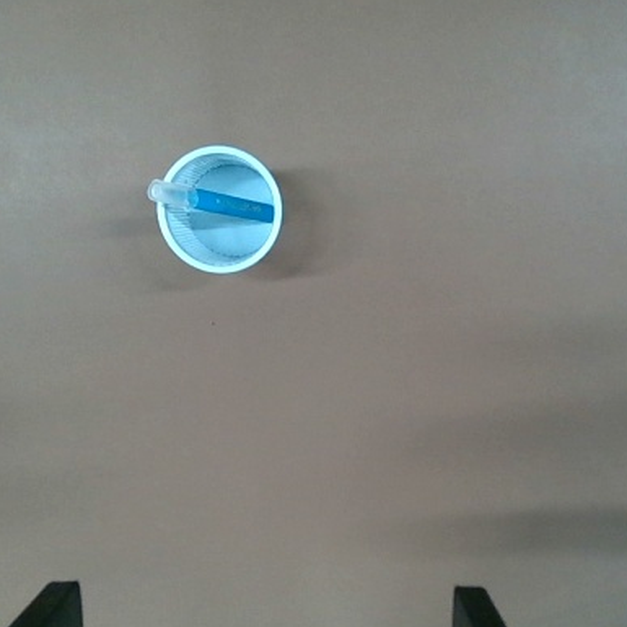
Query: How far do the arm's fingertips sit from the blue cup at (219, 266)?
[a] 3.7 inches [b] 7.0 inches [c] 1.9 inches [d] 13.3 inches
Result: [d] 13.3 inches
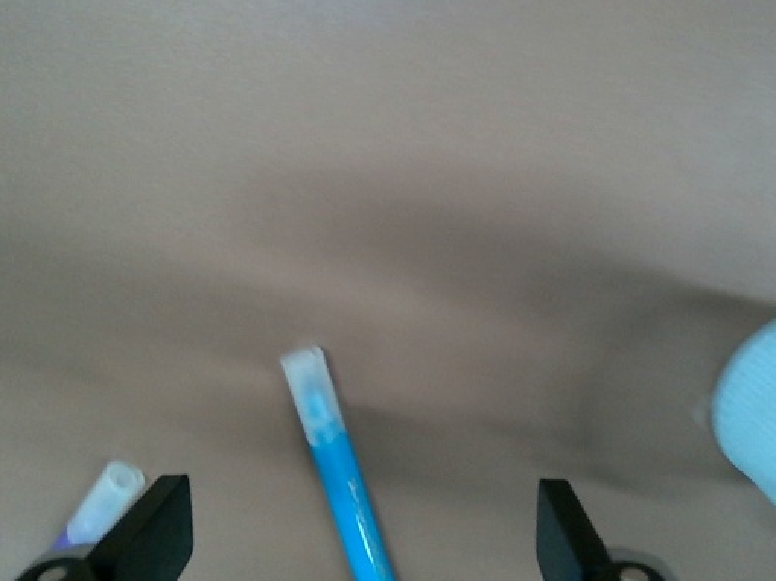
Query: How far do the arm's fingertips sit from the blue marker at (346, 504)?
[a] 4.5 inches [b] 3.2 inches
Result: [b] 3.2 inches
